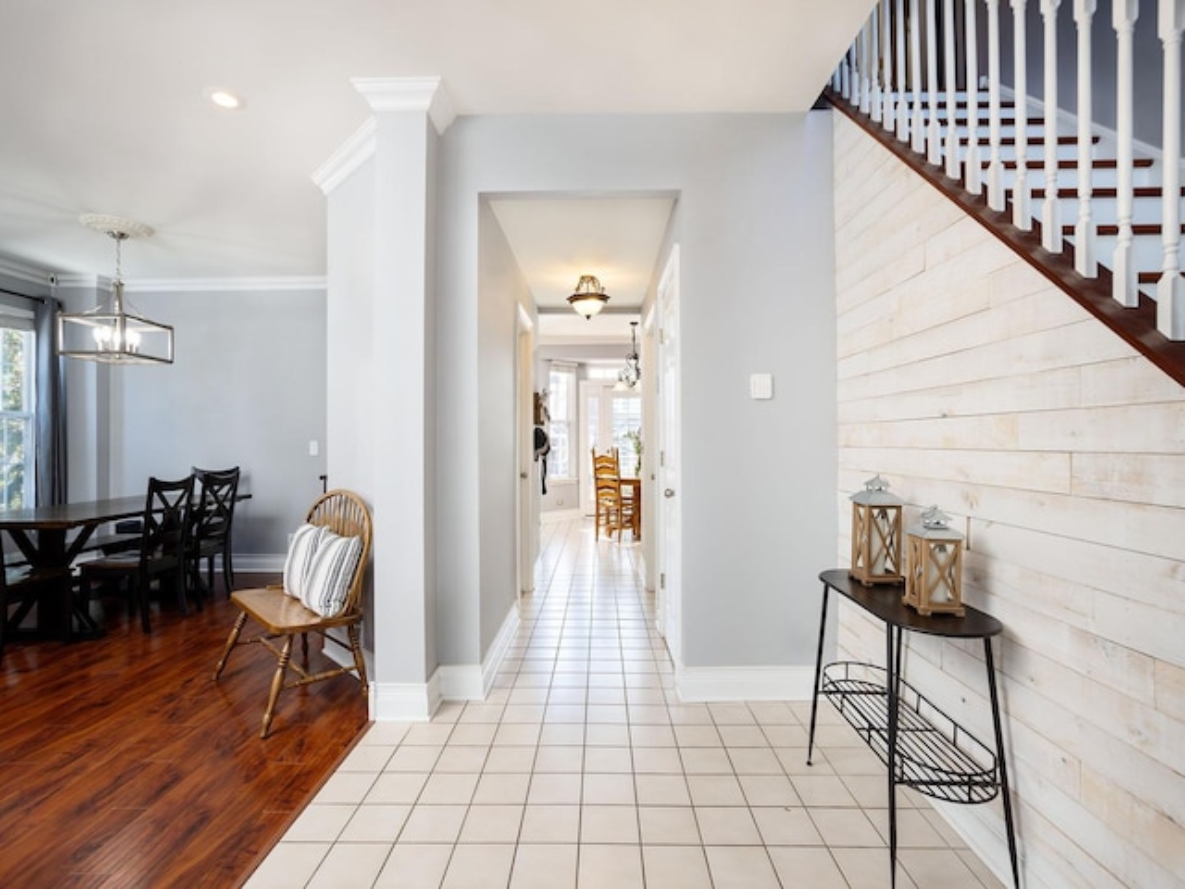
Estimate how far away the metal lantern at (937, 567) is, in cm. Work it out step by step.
Edges: (932, 505), (932, 615)
Actual span ≈ 29.9 cm
Apparent span = 615 - 505 = 110 px
Focal length ≈ 570 px
Distance from the camera = focal length × actual span / apparent span = 570 × 29.9 / 110 = 154.9 cm
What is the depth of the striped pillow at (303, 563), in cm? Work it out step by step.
Edges: (315, 525), (289, 595)
Actual span ≈ 35.3 cm
Apparent span = √((315 - 289)² + (595 - 525)²) = 75 px
Distance from the camera = focal length × actual span / apparent span = 570 × 35.3 / 75 = 268.3 cm
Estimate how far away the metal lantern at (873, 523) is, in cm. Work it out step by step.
Edges: (877, 474), (877, 584)
Actual span ≈ 35.4 cm
Apparent span = 584 - 474 = 110 px
Distance from the camera = focal length × actual span / apparent span = 570 × 35.4 / 110 = 183.4 cm
